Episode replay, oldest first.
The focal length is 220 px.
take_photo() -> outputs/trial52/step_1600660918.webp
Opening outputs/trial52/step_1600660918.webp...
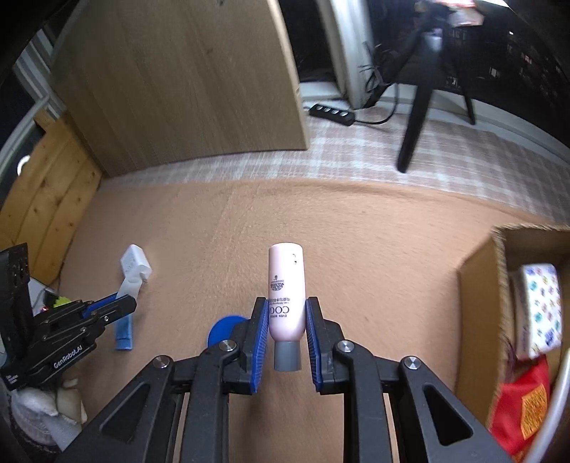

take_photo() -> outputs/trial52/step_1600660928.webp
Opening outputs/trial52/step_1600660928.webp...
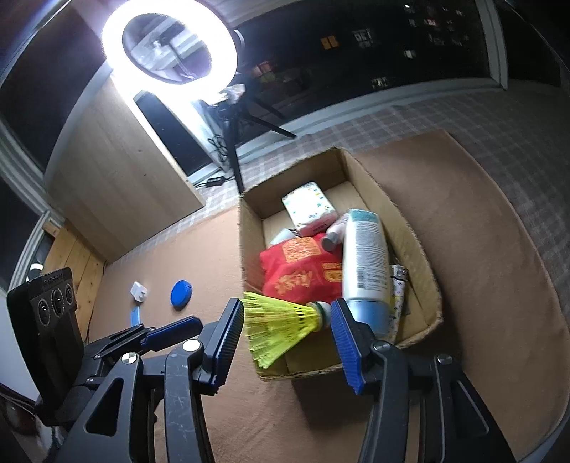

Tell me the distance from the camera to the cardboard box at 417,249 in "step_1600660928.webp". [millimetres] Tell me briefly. 166 millimetres from the camera.
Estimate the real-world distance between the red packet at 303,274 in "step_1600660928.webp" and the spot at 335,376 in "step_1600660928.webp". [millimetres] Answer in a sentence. The distance is about 111 millimetres.
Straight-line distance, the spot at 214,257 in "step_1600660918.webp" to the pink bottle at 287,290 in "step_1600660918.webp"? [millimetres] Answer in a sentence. It's about 123 millimetres.
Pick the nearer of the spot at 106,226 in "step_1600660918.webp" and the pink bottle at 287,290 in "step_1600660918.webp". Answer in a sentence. The pink bottle at 287,290 in "step_1600660918.webp" is the nearer one.
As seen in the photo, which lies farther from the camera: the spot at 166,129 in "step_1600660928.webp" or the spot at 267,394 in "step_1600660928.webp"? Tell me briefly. The spot at 166,129 in "step_1600660928.webp", I'd say.
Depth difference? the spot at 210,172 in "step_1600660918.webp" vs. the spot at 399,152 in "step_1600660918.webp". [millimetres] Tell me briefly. 90 millimetres, approximately.
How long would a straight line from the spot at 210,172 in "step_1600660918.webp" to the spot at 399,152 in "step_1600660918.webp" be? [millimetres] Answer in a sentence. The distance is about 239 millimetres.
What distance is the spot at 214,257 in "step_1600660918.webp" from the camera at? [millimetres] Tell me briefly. About 211 millimetres from the camera.
